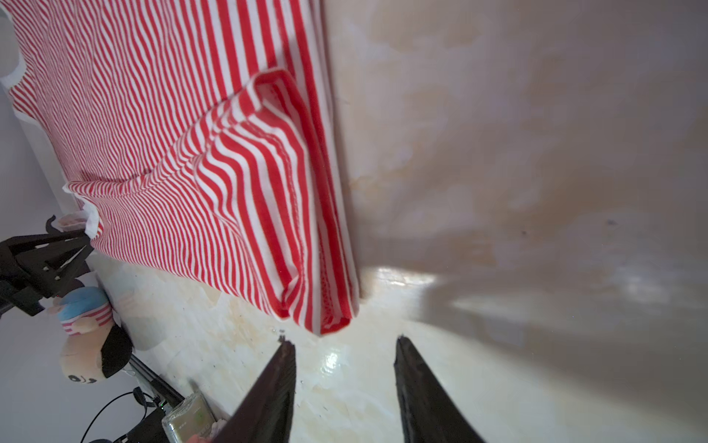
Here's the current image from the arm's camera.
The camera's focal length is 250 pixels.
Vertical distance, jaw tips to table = 1.1 inches.
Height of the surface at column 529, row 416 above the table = 0.0 inches.
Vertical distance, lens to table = 3.3 inches.
